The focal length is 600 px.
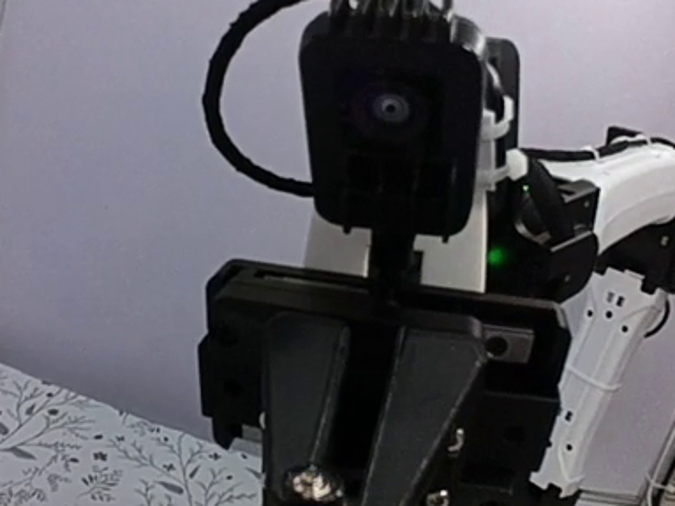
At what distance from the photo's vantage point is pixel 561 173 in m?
0.320

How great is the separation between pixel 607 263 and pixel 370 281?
14.58 inches

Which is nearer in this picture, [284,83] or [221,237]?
[284,83]

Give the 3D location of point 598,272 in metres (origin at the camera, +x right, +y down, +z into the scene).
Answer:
(0.220, 0.018, 0.476)

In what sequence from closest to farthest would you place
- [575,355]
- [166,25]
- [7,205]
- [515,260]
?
[515,260], [575,355], [166,25], [7,205]

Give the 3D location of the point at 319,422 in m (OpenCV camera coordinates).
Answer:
(-0.004, 0.036, 0.124)

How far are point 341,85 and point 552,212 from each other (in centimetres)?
17.5

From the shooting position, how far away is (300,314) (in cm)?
14.6

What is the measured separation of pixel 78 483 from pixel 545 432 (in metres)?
0.555

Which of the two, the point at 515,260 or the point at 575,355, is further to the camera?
the point at 575,355

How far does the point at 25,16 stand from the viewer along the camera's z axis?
693 millimetres

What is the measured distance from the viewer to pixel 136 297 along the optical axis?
2.453 ft

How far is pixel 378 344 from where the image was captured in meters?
0.146

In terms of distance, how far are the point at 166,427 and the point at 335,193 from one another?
731 mm

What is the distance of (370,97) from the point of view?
0.363 ft

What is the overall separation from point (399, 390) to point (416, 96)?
62 mm

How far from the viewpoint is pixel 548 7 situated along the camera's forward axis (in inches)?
24.08

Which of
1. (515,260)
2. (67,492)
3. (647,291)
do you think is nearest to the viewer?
(515,260)

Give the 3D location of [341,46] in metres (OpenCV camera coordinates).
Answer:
(0.001, -0.037, 0.104)

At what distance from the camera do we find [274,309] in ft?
0.492

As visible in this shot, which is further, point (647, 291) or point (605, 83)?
point (605, 83)

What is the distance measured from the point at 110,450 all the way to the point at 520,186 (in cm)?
56.9

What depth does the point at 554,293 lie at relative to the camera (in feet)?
0.839
